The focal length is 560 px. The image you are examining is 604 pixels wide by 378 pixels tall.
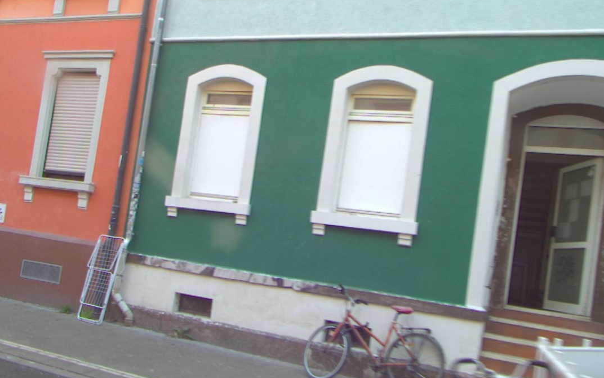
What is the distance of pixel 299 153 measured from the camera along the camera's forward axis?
7734 millimetres

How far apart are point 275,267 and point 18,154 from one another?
5.24 m

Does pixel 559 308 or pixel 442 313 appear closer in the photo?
pixel 442 313

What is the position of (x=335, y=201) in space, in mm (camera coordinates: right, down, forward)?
(455, 174, 7652)

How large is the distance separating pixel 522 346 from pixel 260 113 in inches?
180

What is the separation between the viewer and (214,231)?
8023 millimetres

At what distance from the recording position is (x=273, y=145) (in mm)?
7895

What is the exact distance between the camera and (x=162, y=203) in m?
8.42

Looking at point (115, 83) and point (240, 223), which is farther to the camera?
point (115, 83)

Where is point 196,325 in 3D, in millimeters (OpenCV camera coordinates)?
(-1508, 1882, 7783)

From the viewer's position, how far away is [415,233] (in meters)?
6.96

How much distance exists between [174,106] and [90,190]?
192 cm

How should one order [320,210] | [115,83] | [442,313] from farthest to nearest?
[115,83] > [320,210] > [442,313]

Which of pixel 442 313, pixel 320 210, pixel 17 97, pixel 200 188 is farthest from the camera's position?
pixel 17 97

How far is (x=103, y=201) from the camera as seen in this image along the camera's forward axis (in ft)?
29.0

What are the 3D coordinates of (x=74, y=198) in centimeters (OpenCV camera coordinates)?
(-374, 15, 907)

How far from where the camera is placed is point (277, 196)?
775 centimetres

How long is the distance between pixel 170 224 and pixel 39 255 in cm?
252

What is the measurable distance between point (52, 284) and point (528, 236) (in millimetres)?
11116

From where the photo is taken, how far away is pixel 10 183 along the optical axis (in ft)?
31.5

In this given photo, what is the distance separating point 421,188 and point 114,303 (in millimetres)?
4890

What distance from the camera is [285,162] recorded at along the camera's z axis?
7769 millimetres

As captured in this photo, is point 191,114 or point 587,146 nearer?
point 587,146
